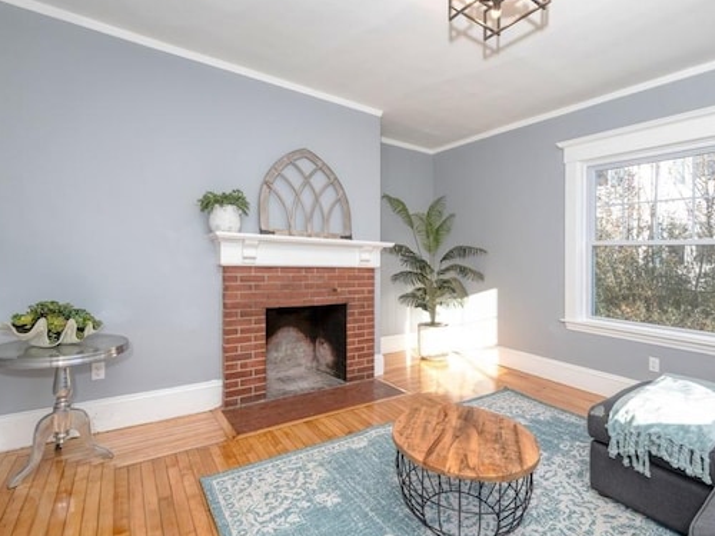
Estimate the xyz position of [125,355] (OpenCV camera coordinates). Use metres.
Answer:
(-1.59, 0.60, 2.75)

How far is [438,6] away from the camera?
2189 millimetres

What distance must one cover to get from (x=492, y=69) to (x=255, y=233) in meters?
2.28

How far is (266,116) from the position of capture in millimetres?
3208

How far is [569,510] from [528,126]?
11.3 ft

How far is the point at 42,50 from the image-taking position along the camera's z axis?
2.46 m

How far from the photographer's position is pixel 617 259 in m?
3.28

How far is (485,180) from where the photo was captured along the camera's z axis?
14.1 ft

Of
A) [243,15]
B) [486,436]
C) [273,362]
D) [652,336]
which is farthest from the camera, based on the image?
[273,362]

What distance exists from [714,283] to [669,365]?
2.34 feet

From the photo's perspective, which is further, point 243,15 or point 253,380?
point 253,380

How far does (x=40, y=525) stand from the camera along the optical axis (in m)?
1.81

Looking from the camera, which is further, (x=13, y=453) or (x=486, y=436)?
(x=13, y=453)

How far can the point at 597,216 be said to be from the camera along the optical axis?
11.2 ft

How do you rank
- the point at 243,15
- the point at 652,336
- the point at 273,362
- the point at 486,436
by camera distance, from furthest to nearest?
the point at 273,362 > the point at 652,336 > the point at 243,15 > the point at 486,436

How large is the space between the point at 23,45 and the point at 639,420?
4016 mm

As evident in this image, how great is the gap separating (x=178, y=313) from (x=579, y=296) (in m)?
3.48

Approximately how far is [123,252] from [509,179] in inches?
143

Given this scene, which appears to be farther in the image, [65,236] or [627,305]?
[627,305]

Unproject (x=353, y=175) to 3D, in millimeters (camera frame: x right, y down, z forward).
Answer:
(-22, -911, 3679)

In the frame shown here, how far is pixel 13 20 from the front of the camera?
2.39 m

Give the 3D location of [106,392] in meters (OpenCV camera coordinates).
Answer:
(-1.69, 0.84, 2.71)

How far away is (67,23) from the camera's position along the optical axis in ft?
8.27
